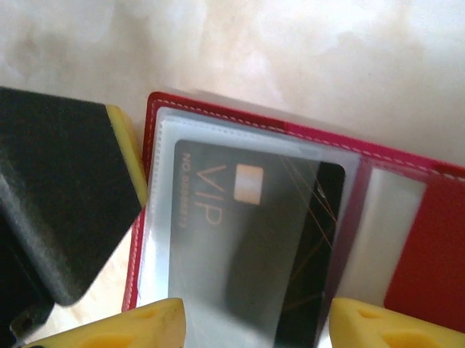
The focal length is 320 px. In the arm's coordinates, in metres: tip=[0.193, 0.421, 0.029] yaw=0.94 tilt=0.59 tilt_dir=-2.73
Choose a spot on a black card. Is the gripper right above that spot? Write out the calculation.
Black card: at (256, 231)
Where the gripper would land: (276, 295)
Error right in the image ~ -0.007 m
Error up in the image ~ 0.021 m
Image right, in the arm's axes = (cos(yaw), sin(yaw)) = (cos(0.94), sin(0.94)) = (0.590, 0.808)
Image up, in the arm's axes = (-sin(yaw), cos(yaw)) = (-0.808, 0.590)
Move = error right * image right + error up * image up = -0.007 * (0.590, 0.808) + 0.021 * (-0.808, 0.590) = (-0.021, 0.007) m
New position = tip + move = (0.193, 0.421) + (-0.021, 0.007) = (0.172, 0.428) m
Distance to move = sqrt((-0.021)**2 + 0.007**2) = 0.022 m
Lined up (within 0.02 m)? 0.022 >= 0.02, so no
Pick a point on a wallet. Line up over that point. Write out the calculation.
Wallet: at (455, 255)
Where the gripper would land: (276, 295)
Error right in the image ~ 0.050 m
Error up in the image ~ 0.020 m
Image right, in the arm's axes = (cos(yaw), sin(yaw)) = (cos(0.94), sin(0.94)) = (0.590, 0.808)
Image up, in the arm's axes = (-sin(yaw), cos(yaw)) = (-0.808, 0.590)
Move = error right * image right + error up * image up = 0.050 * (0.590, 0.808) + 0.020 * (-0.808, 0.590) = (0.013, 0.052) m
New position = tip + move = (0.193, 0.421) + (0.013, 0.052) = (0.206, 0.473) m
Distance to move = sqrt(0.013**2 + 0.052**2) = 0.054 m
Lined up before the move (within 0.02 m)? 0.054 >= 0.02, so no
